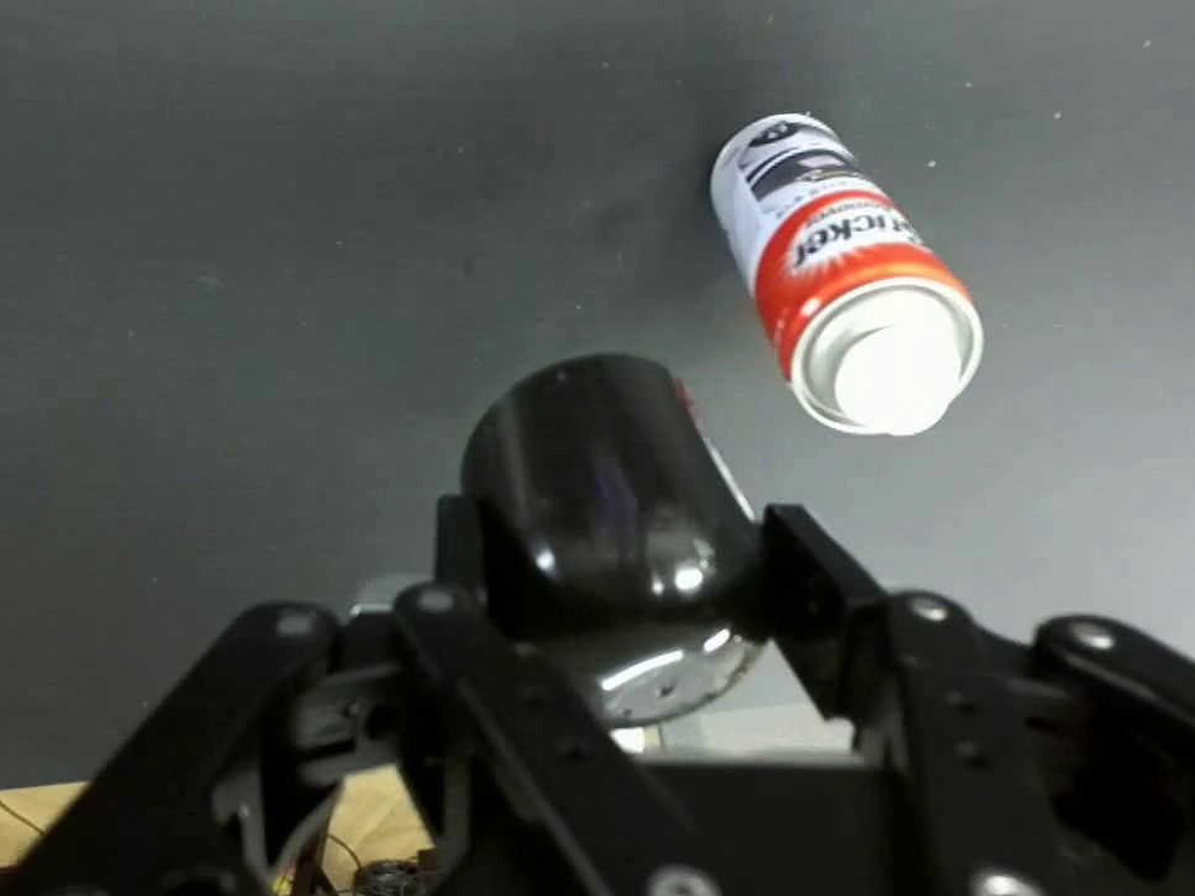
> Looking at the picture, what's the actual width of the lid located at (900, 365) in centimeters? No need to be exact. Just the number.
4
